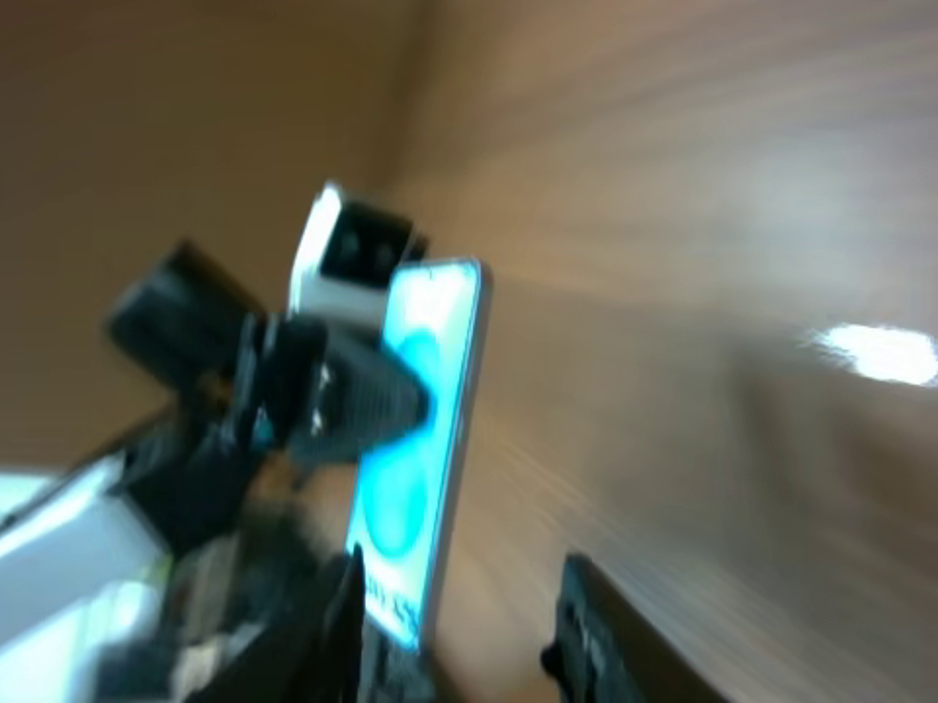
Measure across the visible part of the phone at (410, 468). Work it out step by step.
Actual size ≈ 14.3 cm
Edges: (383, 629), (445, 263)
Size in pixels = √((445 - 383)² + (629 - 263)²) = 371 px
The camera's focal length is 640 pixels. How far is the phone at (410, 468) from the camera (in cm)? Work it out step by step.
Distance from the camera = focal length · actual size / size in pixels = 640 · 14.3 / 371 = 24.7 cm
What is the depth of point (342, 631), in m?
0.079
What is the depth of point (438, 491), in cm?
22.8
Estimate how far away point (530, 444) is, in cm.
49.8
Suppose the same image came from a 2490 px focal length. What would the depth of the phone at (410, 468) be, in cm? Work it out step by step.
Distance from the camera = focal length · actual size / size in pixels = 2490 · 14.3 / 371 = 96.0 cm
